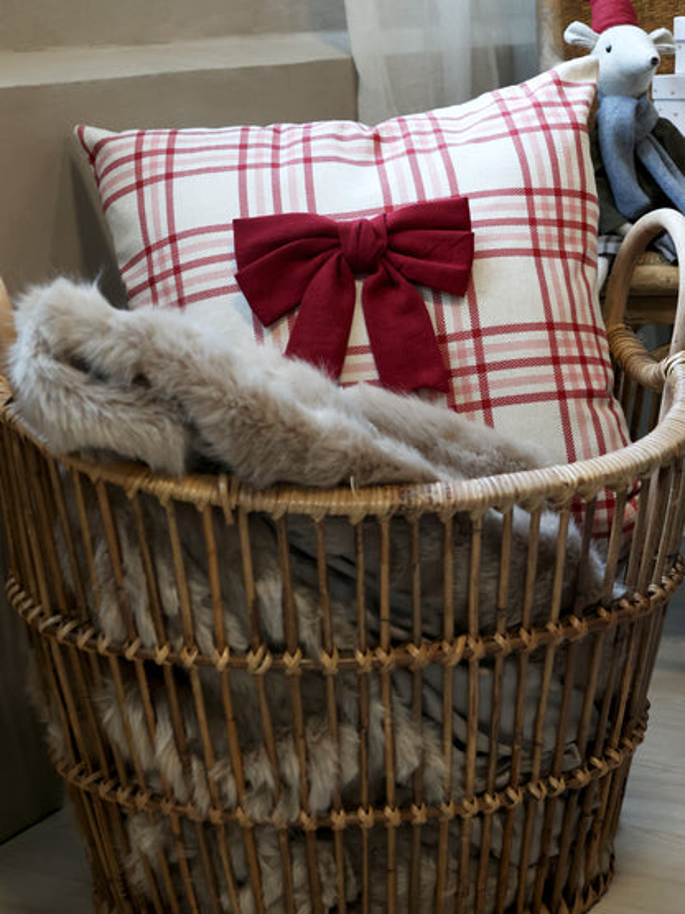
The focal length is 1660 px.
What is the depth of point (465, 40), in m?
1.96
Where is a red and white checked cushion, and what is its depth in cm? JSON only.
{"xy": [379, 172], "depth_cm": 157.6}
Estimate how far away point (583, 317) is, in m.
1.56
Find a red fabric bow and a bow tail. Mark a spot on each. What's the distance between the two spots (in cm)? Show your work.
Red fabric bow: pixel (387, 285), depth: about 151.0 cm
Bow tail: pixel (402, 333), depth: about 148.9 cm
Gap across the image: about 4.7 cm
Depth gap = 151.0 - 148.9 = 2.1 cm
Distance = sqrt(gap across the image^2 + depth gap^2) = sqrt(4.7^2 + 2.1^2) = 5.1 cm
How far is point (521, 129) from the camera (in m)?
1.58
